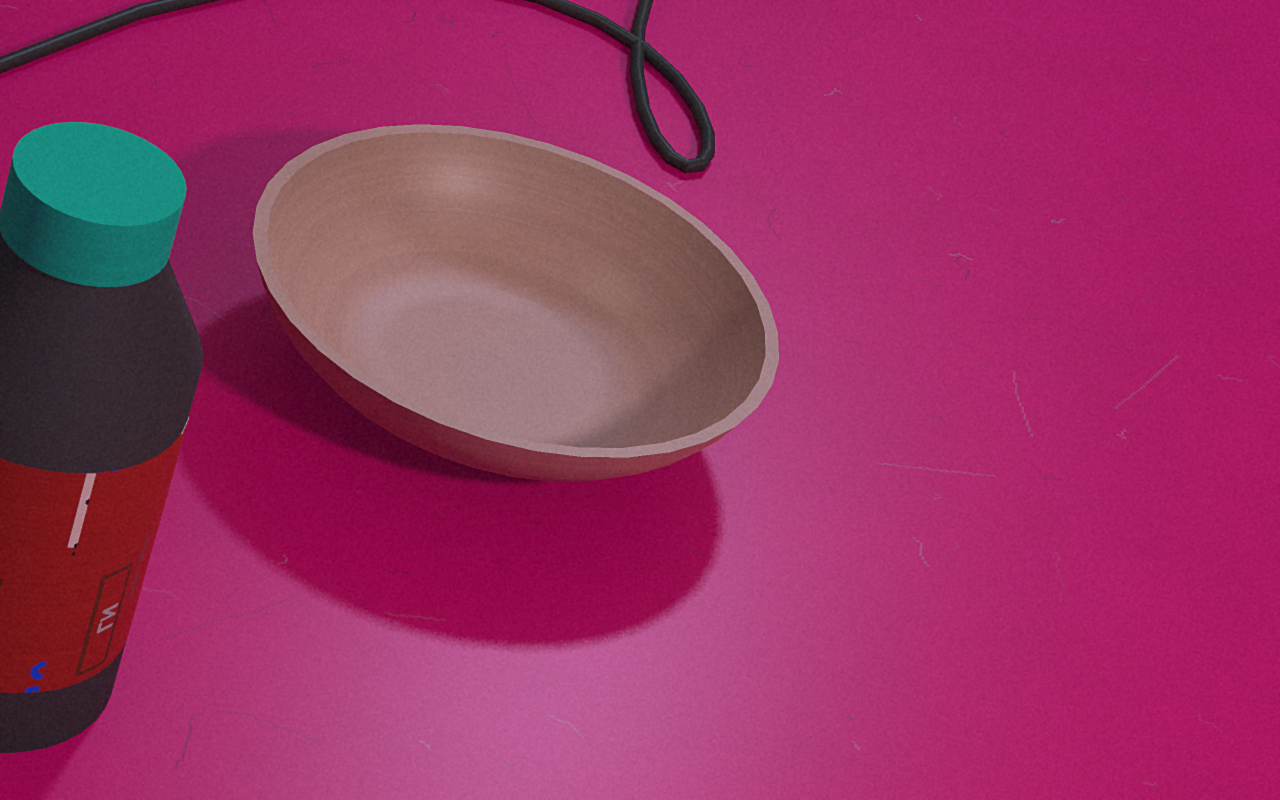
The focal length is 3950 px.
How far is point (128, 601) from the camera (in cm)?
71.5
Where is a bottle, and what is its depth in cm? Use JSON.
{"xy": [84, 413], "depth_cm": 67.4}
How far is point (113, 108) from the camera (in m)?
0.90
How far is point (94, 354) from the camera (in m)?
0.67
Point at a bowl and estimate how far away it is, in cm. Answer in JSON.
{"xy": [512, 302], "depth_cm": 87.3}
